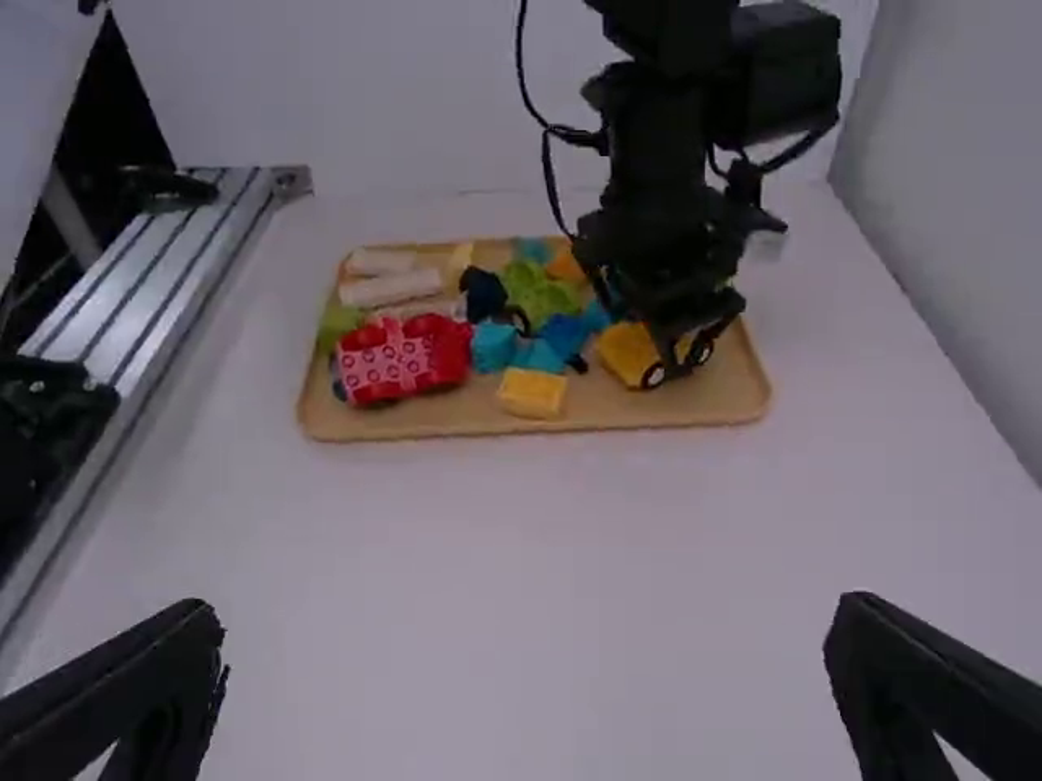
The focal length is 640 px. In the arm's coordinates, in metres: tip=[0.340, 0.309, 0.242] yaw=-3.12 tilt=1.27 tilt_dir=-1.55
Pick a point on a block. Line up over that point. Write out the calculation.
Block: at (529, 394)
Going straight down, the gripper lands: below the image
Offset right in the image ≈ -0.002 m
Offset up in the image ≈ 0.315 m
Image right, in the arm's axes = (cos(yaw), sin(yaw)) = (cos(-3.12), sin(-3.12)) = (-1.000, -0.022)
Image up, in the arm's axes = (-sin(yaw), cos(yaw)) = (0.022, -1.000)
Move = offset right × image right + offset up × image up = -0.002 × (-1.000, -0.022) + 0.315 × (0.022, -1.000) = (0.009, -0.315) m
Goal = tip + move = (0.340, 0.309) + (0.009, -0.315) = (0.349, -0.006) m
Length of the move = √(0.009² + (-0.315)²) = 0.315 m
Lined up before moving (within 0.02 m)? 0.315 ≥ 0.02, so no
